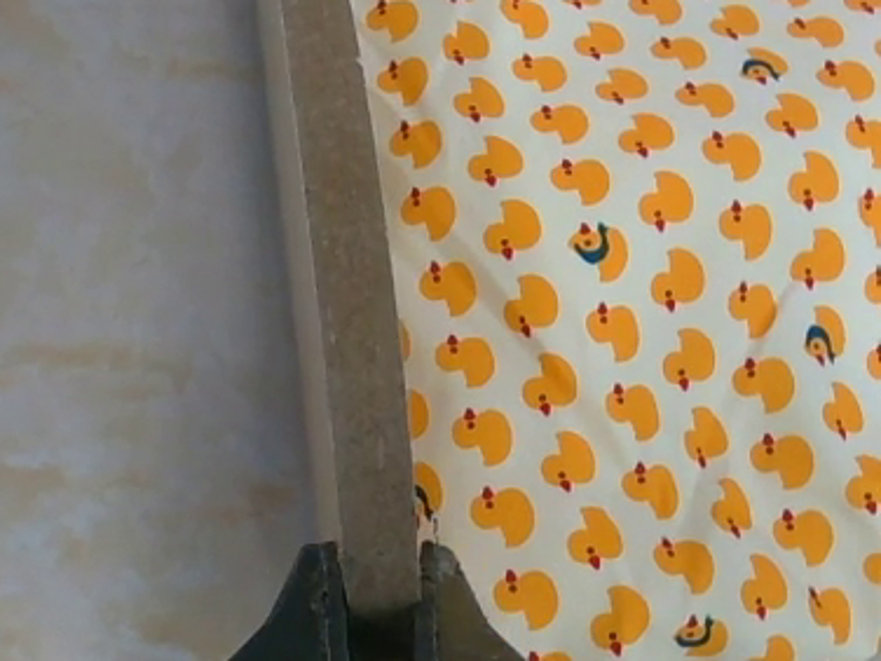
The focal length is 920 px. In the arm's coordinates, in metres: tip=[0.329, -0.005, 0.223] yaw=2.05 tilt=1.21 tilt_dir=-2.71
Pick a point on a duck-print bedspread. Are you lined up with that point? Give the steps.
Duck-print bedspread: at (753, 167)
Spot straight below the gripper: (392, 569)
Error right in the image ≈ 0.111 m
Error up in the image ≈ 0.133 m
Image right, in the arm's axes = (cos(yaw), sin(yaw)) = (cos(2.05), sin(2.05)) = (-0.461, 0.887)
Image up, in the arm's axes = (-sin(yaw), cos(yaw)) = (-0.887, -0.461)
Move = error right * image right + error up * image up = 0.111 * (-0.461, 0.887) + 0.133 * (-0.887, -0.461) = (-0.169, 0.037) m
Target = tip + move = (0.329, -0.005) + (-0.169, 0.037) = (0.160, 0.032) m
Distance to move = sqrt((-0.169)^2 + 0.037^2) = 0.173 m
Lined up (within 0.02 m)? 0.173 >= 0.02, so no
